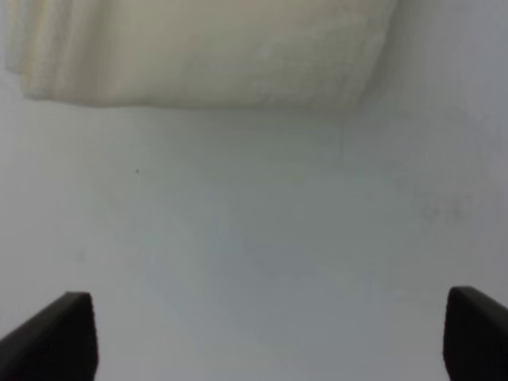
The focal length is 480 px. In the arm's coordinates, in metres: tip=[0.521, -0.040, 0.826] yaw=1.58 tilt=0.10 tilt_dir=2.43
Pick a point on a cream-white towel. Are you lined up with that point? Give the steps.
Cream-white towel: at (199, 51)
Spot straight below the gripper: (242, 198)
Offset right in the image ≈ -0.016 m
Offset up in the image ≈ 0.060 m
Image right, in the arm's axes = (cos(yaw), sin(yaw)) = (cos(1.58), sin(1.58)) = (-0.009, 1.000)
Image up, in the arm's axes = (-sin(yaw), cos(yaw)) = (-1.000, -0.009)
Move = offset right × image right + offset up × image up = -0.016 × (-0.009, 1.000) + 0.060 × (-1.000, -0.009) = (-0.060, -0.017) m
Goal = tip + move = (0.521, -0.040) + (-0.060, -0.017) = (0.461, -0.057) m
Distance to move = √((-0.060)² + (-0.017)²) = 0.062 m
Lined up (within 0.02 m)? 0.062 ≥ 0.02, so no
